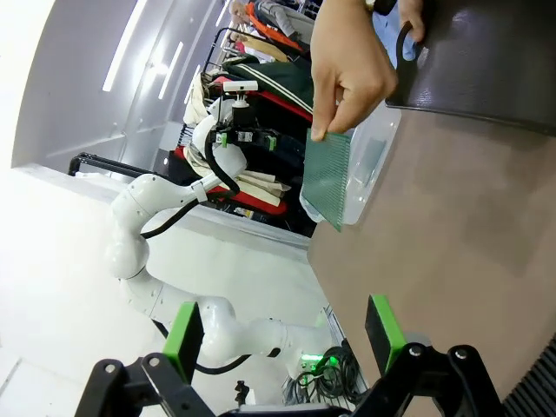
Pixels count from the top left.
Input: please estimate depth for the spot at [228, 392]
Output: That's 218.3 centimeters.
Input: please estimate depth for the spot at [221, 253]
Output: That's 191.3 centimeters.
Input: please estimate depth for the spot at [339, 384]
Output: That's 74.7 centimeters.
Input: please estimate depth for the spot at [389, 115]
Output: That's 62.8 centimeters.
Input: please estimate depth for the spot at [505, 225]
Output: That's 32.4 centimeters.
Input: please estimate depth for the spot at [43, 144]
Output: That's 188.6 centimeters.
